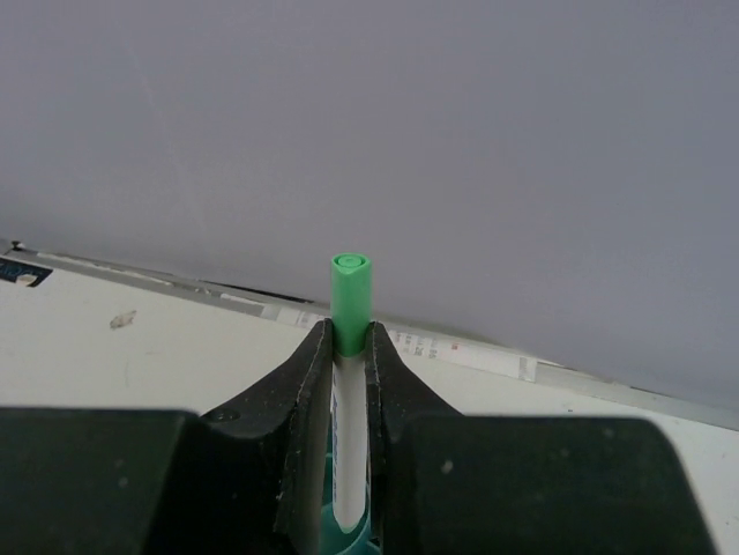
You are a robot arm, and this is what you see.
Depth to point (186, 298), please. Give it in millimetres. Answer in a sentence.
From the viewpoint of this photo, point (186, 298) is 570 millimetres away.
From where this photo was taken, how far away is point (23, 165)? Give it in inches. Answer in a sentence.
The range from the camera to point (23, 165) is 21.3 inches.
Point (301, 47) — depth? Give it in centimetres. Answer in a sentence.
The distance from the camera to point (301, 47) is 33.7 centimetres.
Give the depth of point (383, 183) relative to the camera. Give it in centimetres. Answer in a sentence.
Looking through the camera, point (383, 183) is about 40.7 centimetres away.
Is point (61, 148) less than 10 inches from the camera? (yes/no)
no
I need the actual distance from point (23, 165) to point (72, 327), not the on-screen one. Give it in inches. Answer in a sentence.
Measured point to point, point (23, 165) and point (72, 327) are 8.0 inches apart.
